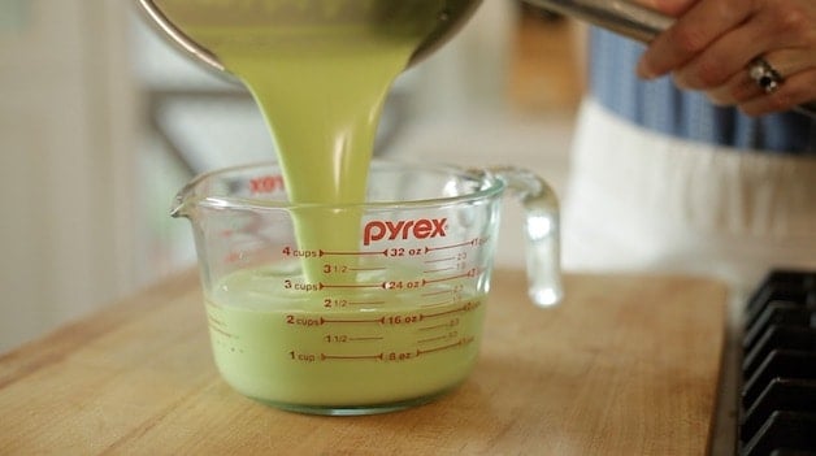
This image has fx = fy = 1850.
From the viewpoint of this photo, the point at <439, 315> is 890 mm away.
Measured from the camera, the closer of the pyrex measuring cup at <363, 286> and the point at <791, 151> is the pyrex measuring cup at <363, 286>.
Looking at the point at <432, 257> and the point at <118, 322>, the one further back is the point at <118, 322>.
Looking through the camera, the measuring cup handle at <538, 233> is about 934 mm away.
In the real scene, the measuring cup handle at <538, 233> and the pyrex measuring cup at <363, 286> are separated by 109 mm, point to point.
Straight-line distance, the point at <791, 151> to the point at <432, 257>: 374 mm.
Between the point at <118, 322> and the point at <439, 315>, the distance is 225 mm.
